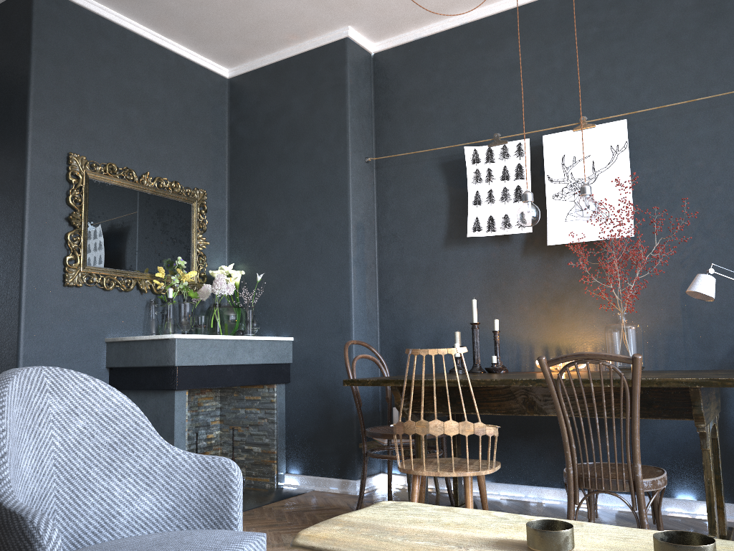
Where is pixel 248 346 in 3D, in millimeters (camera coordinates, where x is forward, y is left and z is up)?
(3905, 729, -371)

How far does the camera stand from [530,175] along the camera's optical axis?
12.4 feet

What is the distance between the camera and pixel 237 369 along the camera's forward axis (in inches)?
151

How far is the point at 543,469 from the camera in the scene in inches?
141

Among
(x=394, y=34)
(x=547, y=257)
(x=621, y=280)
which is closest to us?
(x=621, y=280)

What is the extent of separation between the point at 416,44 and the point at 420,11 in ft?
0.89

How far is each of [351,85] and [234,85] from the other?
106cm

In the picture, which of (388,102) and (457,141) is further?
(388,102)

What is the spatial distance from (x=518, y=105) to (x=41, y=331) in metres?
3.02

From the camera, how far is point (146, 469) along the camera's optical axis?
155 cm

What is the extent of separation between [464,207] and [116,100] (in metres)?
2.27

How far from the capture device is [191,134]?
446cm

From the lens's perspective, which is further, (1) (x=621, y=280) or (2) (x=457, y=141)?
(2) (x=457, y=141)

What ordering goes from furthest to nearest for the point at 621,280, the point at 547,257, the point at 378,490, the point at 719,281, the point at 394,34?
the point at 394,34, the point at 378,490, the point at 547,257, the point at 621,280, the point at 719,281

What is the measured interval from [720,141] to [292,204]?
258cm

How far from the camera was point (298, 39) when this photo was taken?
14.3ft

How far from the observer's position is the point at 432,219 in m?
4.10

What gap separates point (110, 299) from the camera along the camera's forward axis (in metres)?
3.81

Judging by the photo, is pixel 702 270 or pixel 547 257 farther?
pixel 547 257

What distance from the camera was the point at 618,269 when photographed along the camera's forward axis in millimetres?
3178

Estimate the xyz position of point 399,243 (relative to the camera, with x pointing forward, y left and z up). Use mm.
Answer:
(4223, -217, 279)

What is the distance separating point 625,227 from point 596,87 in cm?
86

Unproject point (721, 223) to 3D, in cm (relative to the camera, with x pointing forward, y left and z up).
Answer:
(321, -179, 31)
